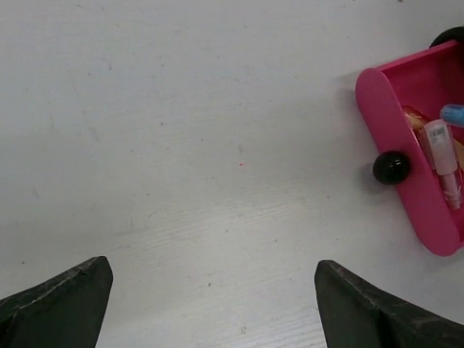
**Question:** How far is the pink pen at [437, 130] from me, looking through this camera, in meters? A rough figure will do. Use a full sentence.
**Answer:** The z-distance from the camera to the pink pen at [437, 130] is 0.33 m.

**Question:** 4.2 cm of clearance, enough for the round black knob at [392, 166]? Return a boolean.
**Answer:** true

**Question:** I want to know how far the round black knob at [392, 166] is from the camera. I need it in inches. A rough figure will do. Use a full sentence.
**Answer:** The distance from the camera to the round black knob at [392, 166] is 13 in.

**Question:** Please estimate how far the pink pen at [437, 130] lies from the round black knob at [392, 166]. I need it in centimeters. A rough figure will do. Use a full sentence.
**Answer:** Taking depth into account, the pink pen at [437, 130] and the round black knob at [392, 166] are 6 cm apart.

